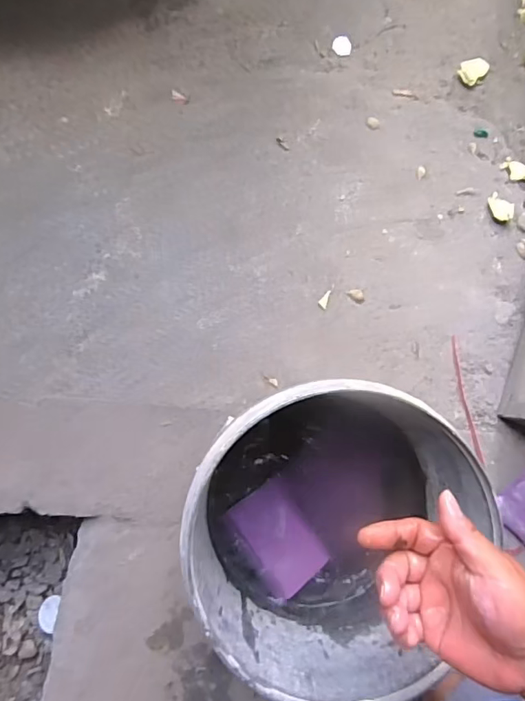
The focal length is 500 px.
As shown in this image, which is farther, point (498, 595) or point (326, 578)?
point (326, 578)

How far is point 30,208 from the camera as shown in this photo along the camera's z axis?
0.884m

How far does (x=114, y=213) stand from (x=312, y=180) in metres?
0.365

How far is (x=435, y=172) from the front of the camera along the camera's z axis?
0.988m

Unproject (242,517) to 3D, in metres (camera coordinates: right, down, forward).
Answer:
(-0.025, 0.214, 0.625)

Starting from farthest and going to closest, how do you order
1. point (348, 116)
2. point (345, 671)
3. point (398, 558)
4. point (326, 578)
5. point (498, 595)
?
point (348, 116) → point (326, 578) → point (345, 671) → point (398, 558) → point (498, 595)

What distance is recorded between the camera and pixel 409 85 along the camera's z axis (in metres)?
1.069

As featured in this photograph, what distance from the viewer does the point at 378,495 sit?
688 millimetres

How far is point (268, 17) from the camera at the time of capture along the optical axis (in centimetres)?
105.9

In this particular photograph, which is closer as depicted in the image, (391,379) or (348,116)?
(391,379)

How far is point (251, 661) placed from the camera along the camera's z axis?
468 mm

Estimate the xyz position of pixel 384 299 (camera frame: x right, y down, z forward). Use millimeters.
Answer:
(222, -90, 895)

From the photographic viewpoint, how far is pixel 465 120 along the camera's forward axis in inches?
42.19

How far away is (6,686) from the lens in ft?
3.128

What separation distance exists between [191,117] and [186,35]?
0.189 meters

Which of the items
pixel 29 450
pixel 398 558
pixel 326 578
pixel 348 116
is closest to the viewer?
pixel 398 558

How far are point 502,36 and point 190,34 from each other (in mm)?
672

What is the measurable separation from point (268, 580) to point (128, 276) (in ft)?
1.745

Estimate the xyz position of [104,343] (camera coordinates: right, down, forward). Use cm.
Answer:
(-25.4, -0.9, 82.3)

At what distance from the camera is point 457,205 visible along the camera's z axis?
971 millimetres

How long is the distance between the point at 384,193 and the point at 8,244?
673 millimetres

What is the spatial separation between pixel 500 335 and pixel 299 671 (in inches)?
26.75

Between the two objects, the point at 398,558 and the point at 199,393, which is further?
the point at 199,393
